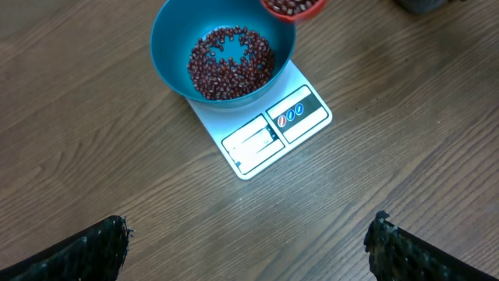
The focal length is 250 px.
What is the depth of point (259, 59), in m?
0.34
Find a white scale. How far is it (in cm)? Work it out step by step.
Pixel: (259, 129)
Opposite edges: (215, 142), (307, 80)
Span in pixels = sqrt((307 - 215)^2 + (142 - 80)^2) = 111 px
Physical span ≈ 15.3 cm
Distance = focal length * physical span / span in pixels = 250 * 15.3 / 111 = 34.5 cm
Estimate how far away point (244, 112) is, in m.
0.35
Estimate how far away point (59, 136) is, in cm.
39.2
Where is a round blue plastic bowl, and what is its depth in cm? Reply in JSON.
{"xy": [188, 19], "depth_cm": 33.4}
